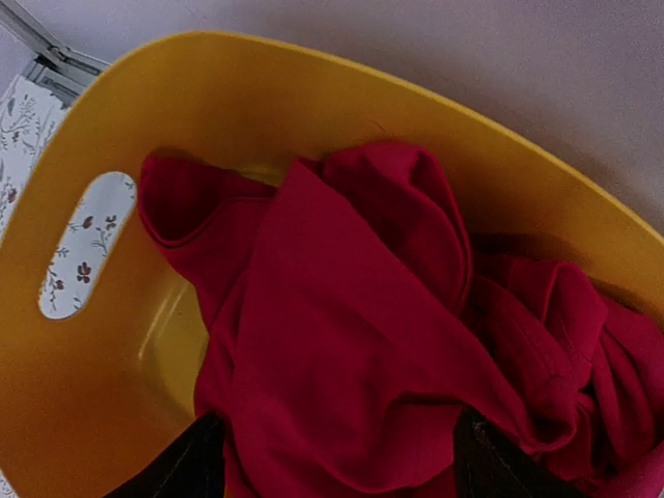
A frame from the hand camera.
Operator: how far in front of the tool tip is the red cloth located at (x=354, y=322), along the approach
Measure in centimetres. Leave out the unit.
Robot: 3.8
